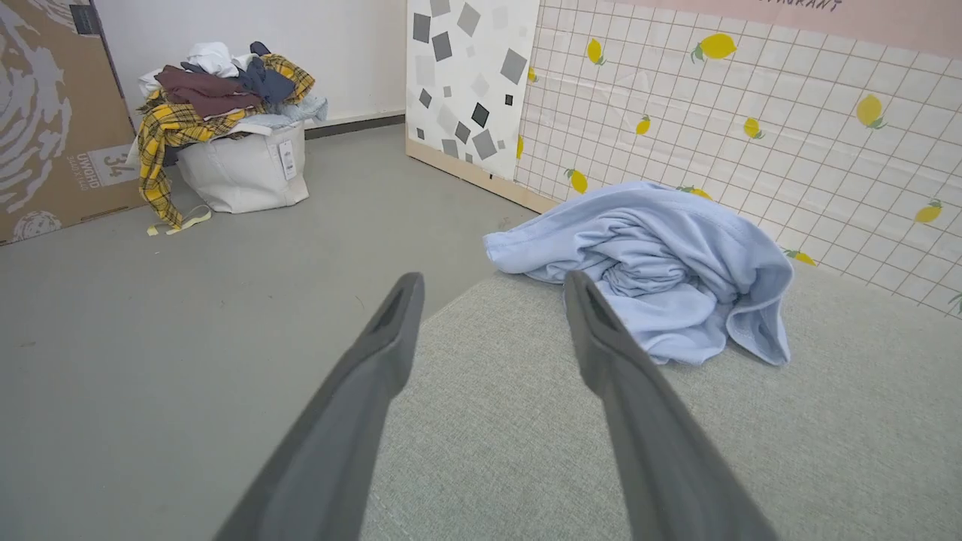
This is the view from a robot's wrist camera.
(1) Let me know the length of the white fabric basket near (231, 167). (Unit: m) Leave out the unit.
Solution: 0.337
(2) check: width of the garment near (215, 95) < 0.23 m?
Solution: Yes
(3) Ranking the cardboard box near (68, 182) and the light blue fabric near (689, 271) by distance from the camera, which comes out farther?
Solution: cardboard box
